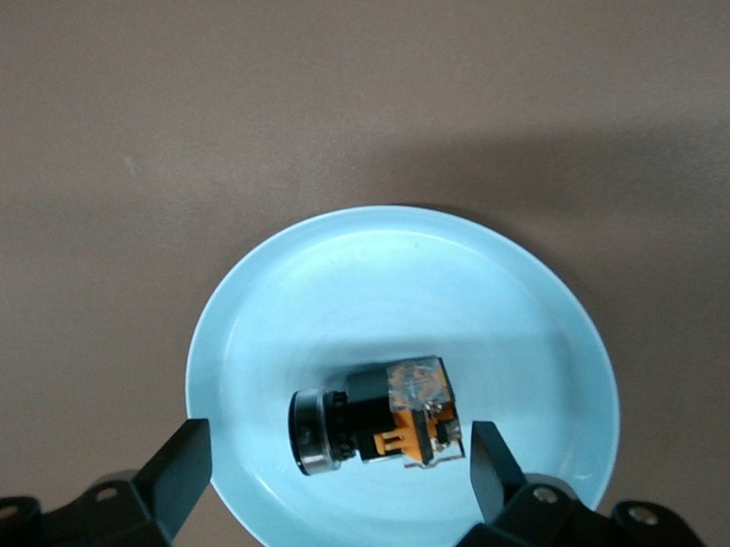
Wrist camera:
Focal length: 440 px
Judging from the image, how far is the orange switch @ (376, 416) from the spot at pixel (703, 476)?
~148 mm

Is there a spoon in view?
No, there is no spoon in view.

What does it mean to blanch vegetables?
Boil briefly, then cool in ice water

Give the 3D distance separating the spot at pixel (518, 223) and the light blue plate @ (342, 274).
~76 mm

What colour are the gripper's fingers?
Black

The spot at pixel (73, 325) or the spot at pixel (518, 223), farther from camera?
The spot at pixel (73, 325)

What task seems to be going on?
Picking up or placing a small part

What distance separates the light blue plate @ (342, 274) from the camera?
~193 mm

